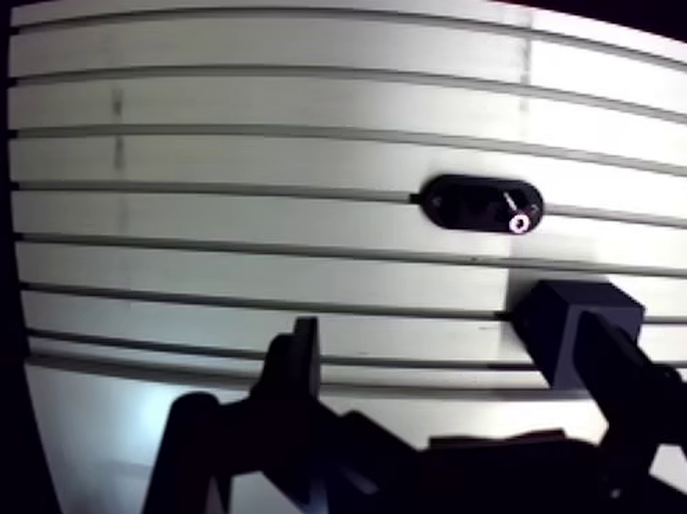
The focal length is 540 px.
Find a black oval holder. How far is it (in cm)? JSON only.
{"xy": [477, 203], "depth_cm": 43.1}
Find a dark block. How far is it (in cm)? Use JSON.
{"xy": [545, 314], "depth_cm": 43.2}
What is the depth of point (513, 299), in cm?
46.5
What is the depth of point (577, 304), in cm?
39.6
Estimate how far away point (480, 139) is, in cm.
42.8
